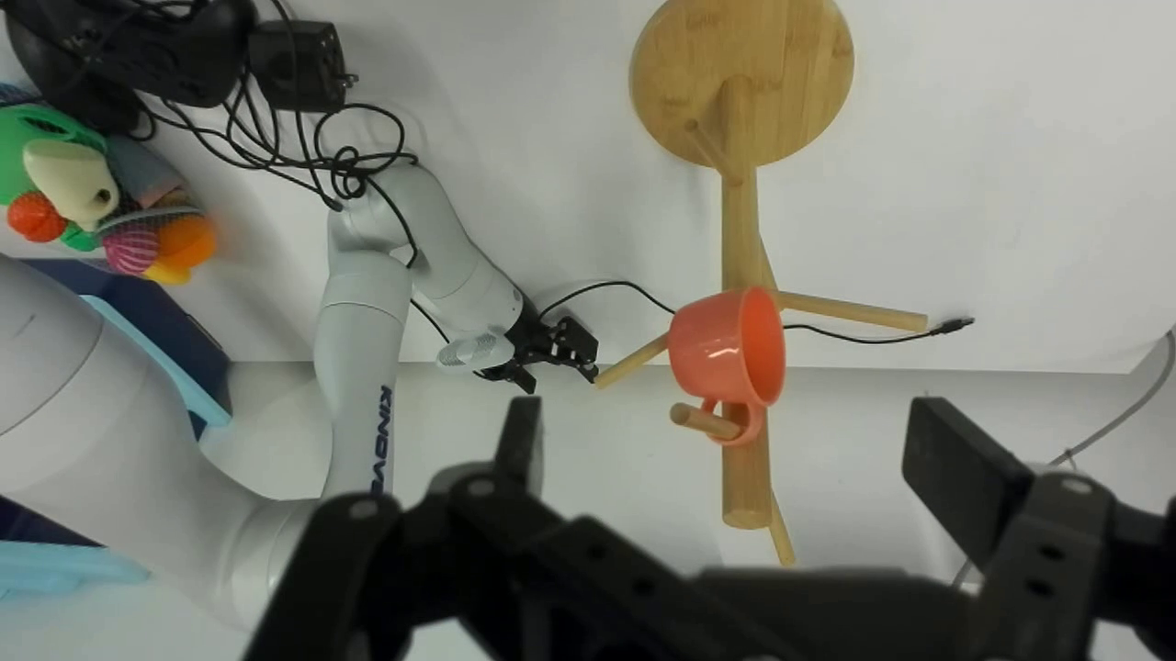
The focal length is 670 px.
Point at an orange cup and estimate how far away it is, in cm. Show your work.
Pixel: (724, 329)
Edge pixels: (714, 294), (747, 441)
Apparent size = √((747 − 714)² + (441 − 294)²) = 151 px
Real size ≈ 6.9 cm
Depth = focal length × real size ÷ apparent size = 670 × 6.9 ÷ 151 = 30.6 cm
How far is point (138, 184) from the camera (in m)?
0.593
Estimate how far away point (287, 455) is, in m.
0.827
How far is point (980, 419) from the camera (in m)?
0.750
